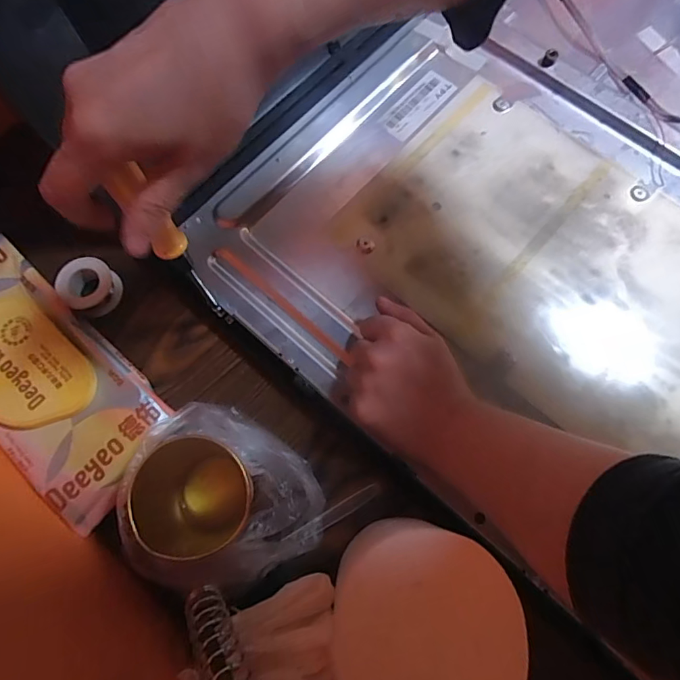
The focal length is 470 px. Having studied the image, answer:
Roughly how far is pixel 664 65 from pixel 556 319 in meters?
0.276

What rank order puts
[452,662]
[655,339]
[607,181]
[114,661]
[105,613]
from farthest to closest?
[607,181], [655,339], [105,613], [114,661], [452,662]

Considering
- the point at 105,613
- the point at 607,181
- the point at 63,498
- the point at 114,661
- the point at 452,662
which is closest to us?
the point at 452,662

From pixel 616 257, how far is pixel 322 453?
0.280 m

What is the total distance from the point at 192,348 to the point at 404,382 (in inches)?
6.86

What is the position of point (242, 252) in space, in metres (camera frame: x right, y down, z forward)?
(-0.077, -0.069, 0.370)

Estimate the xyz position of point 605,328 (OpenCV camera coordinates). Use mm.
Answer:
(203, -9, 357)

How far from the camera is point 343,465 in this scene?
341mm

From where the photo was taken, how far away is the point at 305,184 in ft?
1.270

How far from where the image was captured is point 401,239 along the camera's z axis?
0.376 meters

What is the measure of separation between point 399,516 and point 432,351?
0.119 metres

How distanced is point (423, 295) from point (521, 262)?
0.084m

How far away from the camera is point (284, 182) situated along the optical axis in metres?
0.390

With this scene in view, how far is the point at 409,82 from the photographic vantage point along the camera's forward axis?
0.417 meters

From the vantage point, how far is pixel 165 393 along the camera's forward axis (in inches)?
14.07

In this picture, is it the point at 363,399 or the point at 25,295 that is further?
the point at 25,295

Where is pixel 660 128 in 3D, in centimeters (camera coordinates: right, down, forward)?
(27.4, -18.1, 39.9)

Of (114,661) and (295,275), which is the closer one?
(114,661)

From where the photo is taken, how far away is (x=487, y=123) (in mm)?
409

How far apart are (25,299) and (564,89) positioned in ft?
1.576

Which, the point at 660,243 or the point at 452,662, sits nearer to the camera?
the point at 452,662

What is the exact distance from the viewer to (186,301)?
0.378m

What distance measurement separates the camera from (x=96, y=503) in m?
0.314
